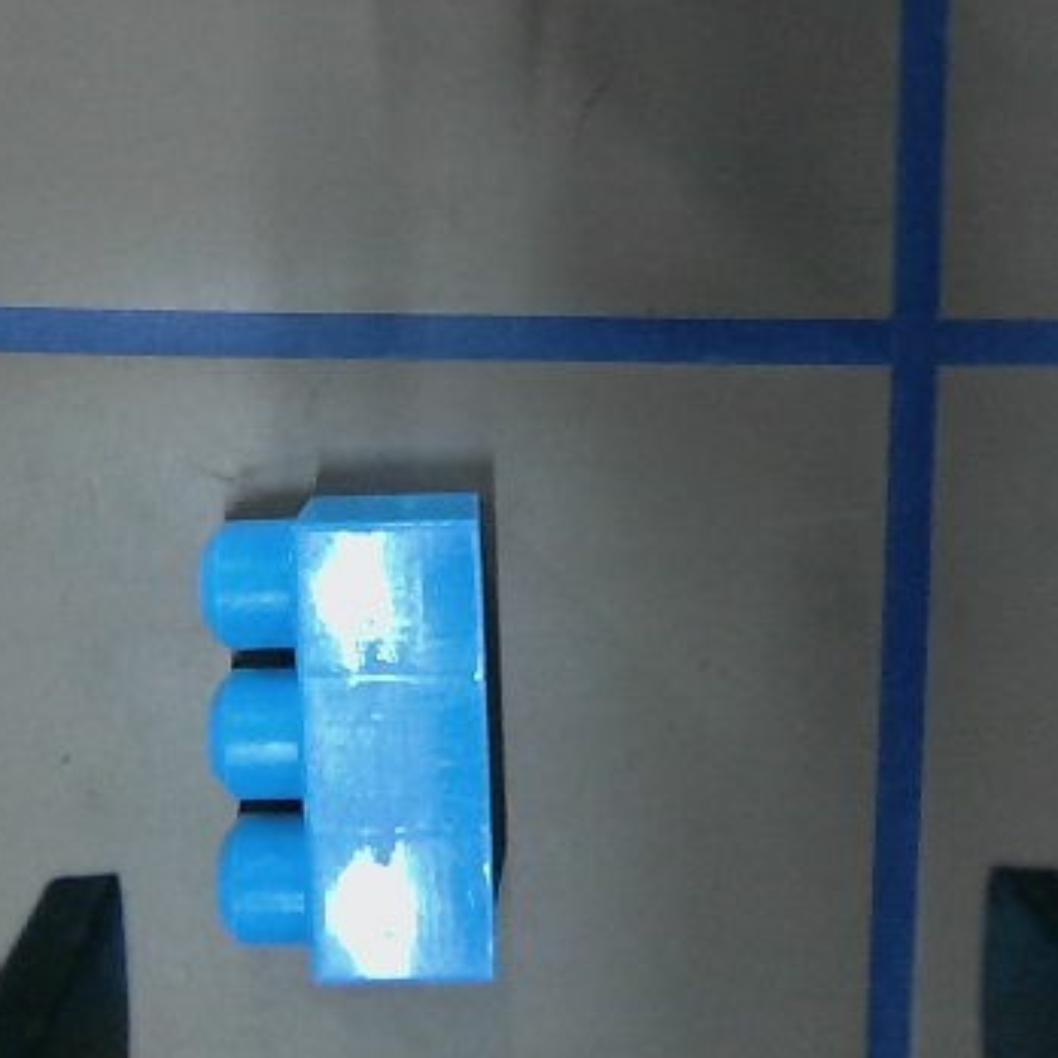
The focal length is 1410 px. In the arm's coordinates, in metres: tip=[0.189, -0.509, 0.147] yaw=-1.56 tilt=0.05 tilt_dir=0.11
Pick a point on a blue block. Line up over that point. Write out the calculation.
Blue block: at (375, 764)
Where the gripper would land: (518, 605)
Gap right in the picture ≈ -0.030 m
Gap up in the picture ≈ -0.025 m
Picture right, in the arm's axes = (cos(yaw), sin(yaw)) = (cos(-1.56), sin(-1.56)) = (0.011, -1.000)
Picture up, in the arm's axes = (-sin(yaw), cos(yaw)) = (1.000, 0.011)
Move = gap right · picture right + gap up · picture up = -0.030 · (0.011, -1.000) + (-0.025) · (1.000, 0.011) = (-0.025, 0.030) m
Target = tip + move = (0.189, -0.509) + (-0.025, 0.030) = (0.164, -0.479) m
Distance to move = √((-0.025)² + 0.030²) = 0.039 m
Already lined up (within 0.02 m)? 0.039 ≥ 0.02, so no
